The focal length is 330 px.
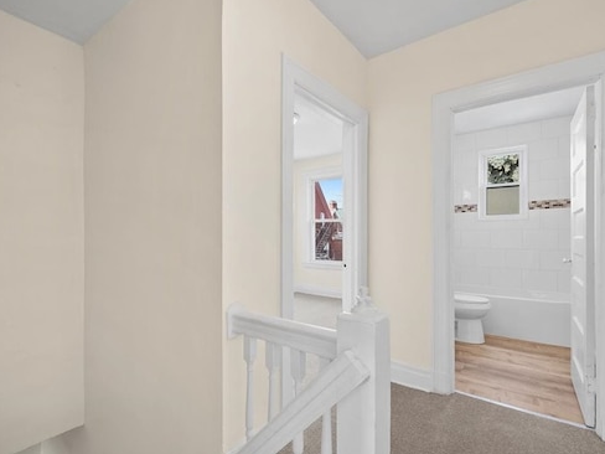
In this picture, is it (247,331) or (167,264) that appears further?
(167,264)

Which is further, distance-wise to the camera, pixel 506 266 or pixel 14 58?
pixel 506 266

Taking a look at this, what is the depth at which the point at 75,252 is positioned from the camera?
2201 mm

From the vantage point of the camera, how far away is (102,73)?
2.12m

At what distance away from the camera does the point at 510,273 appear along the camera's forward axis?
3986mm

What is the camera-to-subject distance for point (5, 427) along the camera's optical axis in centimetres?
192

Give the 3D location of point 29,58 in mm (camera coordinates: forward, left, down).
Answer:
(2053, 1685, -1030)

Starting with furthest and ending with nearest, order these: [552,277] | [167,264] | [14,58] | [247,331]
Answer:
[552,277], [14,58], [167,264], [247,331]

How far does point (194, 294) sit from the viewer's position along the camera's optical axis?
1.51 m

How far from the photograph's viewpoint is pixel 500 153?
163 inches

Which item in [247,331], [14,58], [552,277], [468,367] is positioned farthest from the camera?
[552,277]

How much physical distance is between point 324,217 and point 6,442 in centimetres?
459

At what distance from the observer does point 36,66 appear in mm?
2082

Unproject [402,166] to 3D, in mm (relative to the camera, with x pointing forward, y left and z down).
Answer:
(2363, -713, -425)

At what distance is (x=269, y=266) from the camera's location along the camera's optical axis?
162 cm

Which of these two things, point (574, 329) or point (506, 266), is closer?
point (574, 329)

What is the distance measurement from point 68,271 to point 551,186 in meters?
4.77

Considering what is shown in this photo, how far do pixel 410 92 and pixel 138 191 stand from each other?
1.90 meters

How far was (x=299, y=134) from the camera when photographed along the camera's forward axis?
4.34 m

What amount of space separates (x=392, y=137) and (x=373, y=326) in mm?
1909

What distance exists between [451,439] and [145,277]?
1826 millimetres

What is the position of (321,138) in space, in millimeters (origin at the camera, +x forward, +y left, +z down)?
(4508, -260, -1197)

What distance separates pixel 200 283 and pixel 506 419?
186 cm
